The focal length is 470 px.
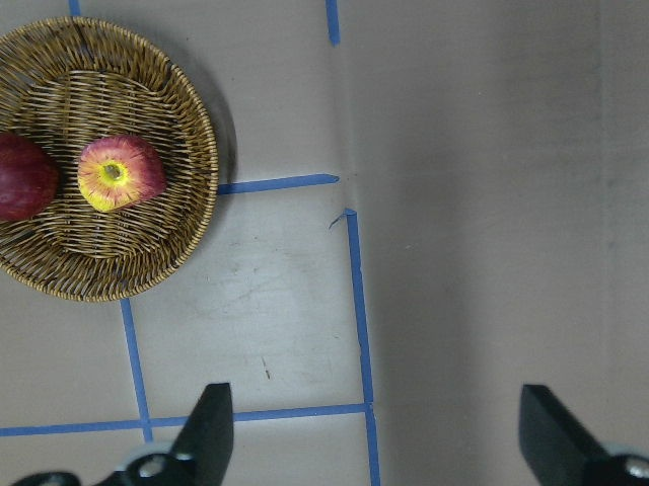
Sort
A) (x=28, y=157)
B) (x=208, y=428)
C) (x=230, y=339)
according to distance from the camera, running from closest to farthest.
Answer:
(x=208, y=428)
(x=28, y=157)
(x=230, y=339)

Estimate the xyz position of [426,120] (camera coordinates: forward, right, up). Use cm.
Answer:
(43.3, 8.5, 11.1)

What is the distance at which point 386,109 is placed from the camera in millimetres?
433

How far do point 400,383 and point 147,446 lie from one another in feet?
0.91

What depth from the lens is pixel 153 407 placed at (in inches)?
19.52

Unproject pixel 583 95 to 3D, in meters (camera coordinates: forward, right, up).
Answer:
(0.422, 0.224, 0.132)

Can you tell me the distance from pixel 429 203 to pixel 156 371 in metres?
0.32

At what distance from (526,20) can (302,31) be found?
0.20 meters

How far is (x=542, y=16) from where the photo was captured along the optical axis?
0.41 m

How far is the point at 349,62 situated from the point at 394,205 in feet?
0.45

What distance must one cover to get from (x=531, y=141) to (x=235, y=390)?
378 millimetres

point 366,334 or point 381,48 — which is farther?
point 366,334

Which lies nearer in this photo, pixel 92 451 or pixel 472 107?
pixel 472 107

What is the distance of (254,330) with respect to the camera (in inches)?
18.75

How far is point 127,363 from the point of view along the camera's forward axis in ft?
1.60

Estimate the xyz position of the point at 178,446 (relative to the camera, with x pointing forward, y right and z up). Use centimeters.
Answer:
(10.8, -3.5, -4.7)

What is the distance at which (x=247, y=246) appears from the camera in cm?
46.1

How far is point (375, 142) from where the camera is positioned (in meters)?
0.44

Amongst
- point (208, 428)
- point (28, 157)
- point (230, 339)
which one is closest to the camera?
point (208, 428)

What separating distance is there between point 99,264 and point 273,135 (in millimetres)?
210

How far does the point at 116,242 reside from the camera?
1.502ft

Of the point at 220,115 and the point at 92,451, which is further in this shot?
the point at 92,451

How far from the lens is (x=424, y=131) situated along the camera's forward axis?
43.5 cm
